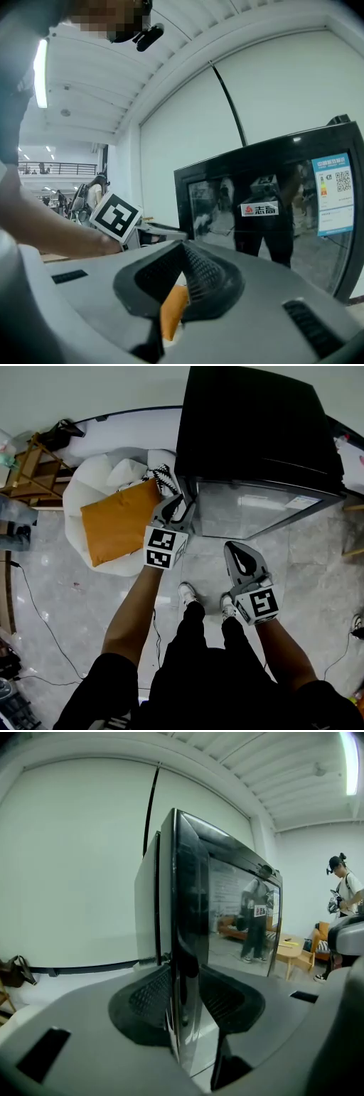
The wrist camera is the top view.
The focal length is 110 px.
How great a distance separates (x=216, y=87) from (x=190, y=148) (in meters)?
0.77

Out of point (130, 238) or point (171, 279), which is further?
point (130, 238)

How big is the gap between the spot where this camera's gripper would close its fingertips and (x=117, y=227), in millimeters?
104

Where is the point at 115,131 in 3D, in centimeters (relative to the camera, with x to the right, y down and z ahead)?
(-167.8, -128.4, 233.8)

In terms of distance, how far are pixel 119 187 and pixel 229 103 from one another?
99.06 inches

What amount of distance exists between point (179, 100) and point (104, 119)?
1841mm

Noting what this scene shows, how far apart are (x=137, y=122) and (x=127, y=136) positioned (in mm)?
358

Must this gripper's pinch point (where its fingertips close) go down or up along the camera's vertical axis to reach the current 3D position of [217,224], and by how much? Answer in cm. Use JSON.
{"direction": "down", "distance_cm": 2.5}

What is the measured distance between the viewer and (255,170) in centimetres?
14.5

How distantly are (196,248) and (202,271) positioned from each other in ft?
0.07

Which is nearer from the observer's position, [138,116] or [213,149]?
[213,149]

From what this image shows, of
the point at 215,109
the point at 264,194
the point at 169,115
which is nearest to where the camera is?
the point at 264,194

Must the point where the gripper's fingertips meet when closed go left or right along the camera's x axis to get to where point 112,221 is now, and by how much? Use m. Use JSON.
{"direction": "left", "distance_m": 0.103}

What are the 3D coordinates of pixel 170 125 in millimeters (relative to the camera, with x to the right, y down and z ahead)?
(-156, -788, 1400)

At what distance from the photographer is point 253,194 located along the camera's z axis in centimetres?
14.7

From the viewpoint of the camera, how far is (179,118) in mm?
1294

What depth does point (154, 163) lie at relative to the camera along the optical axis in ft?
5.33

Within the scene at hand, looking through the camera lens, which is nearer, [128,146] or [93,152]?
[128,146]

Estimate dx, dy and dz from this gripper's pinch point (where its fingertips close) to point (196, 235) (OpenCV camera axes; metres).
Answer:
(0.034, 0.062, 0.113)

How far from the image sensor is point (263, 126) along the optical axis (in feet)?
2.24

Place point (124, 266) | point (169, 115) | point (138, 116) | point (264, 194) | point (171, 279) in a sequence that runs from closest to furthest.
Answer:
1. point (124, 266)
2. point (171, 279)
3. point (264, 194)
4. point (169, 115)
5. point (138, 116)

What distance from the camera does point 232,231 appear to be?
0.533ft

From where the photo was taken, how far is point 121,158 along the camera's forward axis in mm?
2144

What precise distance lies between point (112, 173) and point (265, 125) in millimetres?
3261

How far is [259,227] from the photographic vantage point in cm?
14.0

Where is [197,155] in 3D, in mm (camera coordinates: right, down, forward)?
(166, -279, 1096)

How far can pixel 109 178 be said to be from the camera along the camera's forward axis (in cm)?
293.2
